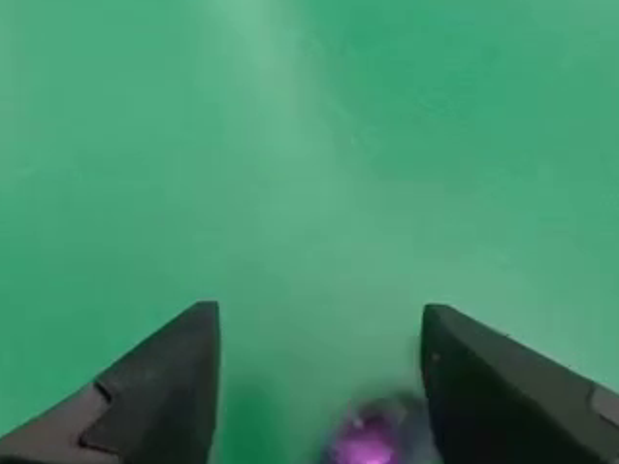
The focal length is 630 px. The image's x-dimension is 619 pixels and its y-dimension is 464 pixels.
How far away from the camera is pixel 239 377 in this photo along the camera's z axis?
120mm

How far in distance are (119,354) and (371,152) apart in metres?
0.070

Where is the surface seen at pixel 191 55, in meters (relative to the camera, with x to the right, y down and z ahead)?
(-0.032, -0.048, 0.169)

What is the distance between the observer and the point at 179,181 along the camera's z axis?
5.79 inches

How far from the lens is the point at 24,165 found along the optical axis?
0.157m

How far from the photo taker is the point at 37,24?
0.187 m

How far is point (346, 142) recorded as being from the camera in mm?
145

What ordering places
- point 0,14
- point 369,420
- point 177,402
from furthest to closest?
point 0,14, point 369,420, point 177,402

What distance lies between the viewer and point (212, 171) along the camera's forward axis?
147 millimetres

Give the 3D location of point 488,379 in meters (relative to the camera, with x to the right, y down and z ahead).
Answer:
(0.022, 0.018, 0.081)

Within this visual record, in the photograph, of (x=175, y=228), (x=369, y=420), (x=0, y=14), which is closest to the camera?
(x=369, y=420)

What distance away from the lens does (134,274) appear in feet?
0.444

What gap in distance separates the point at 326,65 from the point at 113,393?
0.365 ft

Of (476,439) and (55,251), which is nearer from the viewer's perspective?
(476,439)

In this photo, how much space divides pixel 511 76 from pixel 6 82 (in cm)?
13.7

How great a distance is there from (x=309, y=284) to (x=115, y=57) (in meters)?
0.093

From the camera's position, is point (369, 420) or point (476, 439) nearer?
point (476, 439)

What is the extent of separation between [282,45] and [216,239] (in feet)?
0.195

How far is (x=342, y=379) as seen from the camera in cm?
11.7

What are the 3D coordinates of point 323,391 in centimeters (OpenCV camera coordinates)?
(0.2, 2.9, 11.6)

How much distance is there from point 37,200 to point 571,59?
0.430 ft

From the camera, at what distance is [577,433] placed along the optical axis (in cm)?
6.5

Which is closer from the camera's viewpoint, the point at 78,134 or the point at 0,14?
the point at 78,134
